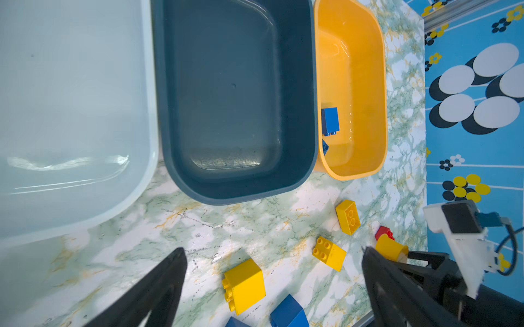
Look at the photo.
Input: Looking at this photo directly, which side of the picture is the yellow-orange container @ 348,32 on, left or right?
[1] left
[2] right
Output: [2] right
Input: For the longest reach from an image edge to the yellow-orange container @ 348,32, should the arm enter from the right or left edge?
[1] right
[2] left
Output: [2] left
